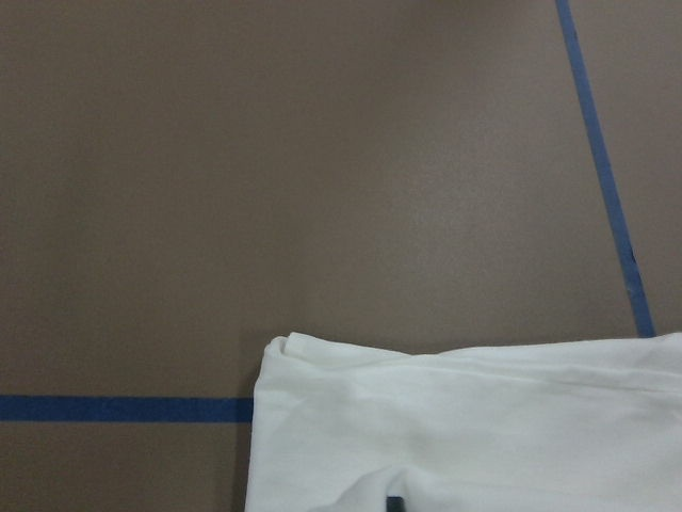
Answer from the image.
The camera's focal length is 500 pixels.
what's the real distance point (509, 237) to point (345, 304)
approx. 9.6 centimeters

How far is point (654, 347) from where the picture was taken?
approx. 23.3 centimeters

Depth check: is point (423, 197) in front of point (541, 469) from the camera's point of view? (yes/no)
no

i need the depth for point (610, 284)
approx. 25.8 centimeters

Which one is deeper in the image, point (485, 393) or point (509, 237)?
point (509, 237)

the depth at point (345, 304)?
approx. 23.3 centimeters

